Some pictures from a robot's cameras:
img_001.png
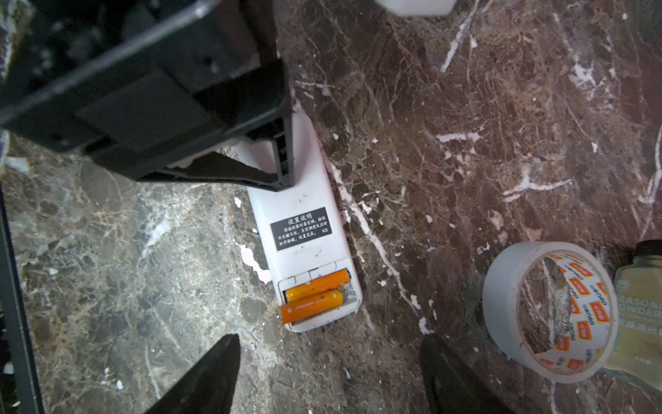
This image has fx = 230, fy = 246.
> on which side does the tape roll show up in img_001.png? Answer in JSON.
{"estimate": "right"}
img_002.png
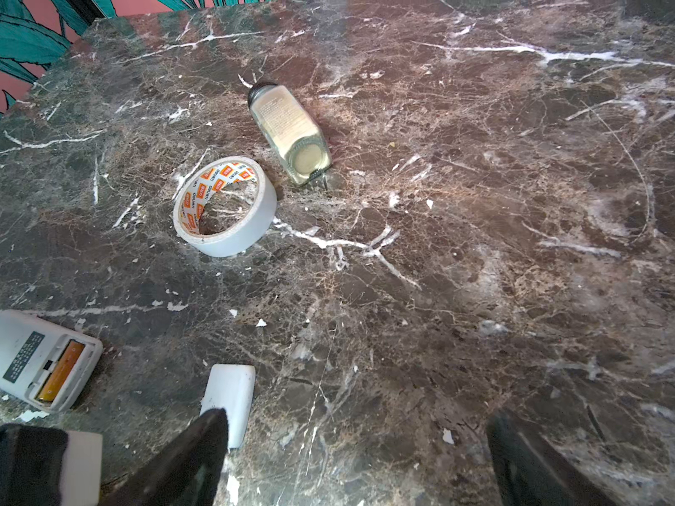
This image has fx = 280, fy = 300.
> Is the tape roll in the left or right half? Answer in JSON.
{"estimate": "left"}
